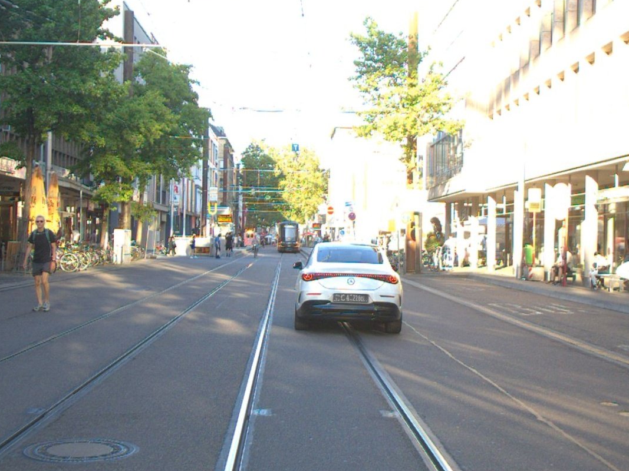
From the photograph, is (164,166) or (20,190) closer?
(20,190)

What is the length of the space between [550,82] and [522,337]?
22.6 metres

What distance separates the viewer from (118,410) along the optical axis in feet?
27.6

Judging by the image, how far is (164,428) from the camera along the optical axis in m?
7.58

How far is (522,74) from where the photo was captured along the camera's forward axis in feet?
135

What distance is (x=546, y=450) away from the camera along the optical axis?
7.17 meters

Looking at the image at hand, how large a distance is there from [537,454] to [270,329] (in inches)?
385

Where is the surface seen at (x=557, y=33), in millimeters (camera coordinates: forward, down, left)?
(35917, -7295, -9158)

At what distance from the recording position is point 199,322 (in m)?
17.1

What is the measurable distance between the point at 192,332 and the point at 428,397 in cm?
685

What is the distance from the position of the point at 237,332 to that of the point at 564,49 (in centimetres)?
2347

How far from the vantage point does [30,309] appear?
18599mm

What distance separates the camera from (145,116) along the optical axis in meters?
43.6

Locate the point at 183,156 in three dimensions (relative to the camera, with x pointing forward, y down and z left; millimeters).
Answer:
(55514, -4364, 7635)

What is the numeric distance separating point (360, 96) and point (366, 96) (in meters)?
0.30

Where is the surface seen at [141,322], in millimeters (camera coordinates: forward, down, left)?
(17073, 1494, 3108)

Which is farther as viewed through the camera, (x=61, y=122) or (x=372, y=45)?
(x=372, y=45)

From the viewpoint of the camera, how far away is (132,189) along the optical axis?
4818cm

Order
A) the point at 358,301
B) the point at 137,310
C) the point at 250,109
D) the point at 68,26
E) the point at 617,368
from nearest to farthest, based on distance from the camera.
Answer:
the point at 617,368 < the point at 358,301 < the point at 137,310 < the point at 68,26 < the point at 250,109

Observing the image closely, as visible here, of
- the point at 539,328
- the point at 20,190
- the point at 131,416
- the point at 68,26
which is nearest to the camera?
the point at 131,416

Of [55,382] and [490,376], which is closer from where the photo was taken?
[55,382]

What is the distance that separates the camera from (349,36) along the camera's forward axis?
147 feet

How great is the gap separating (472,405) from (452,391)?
812 millimetres
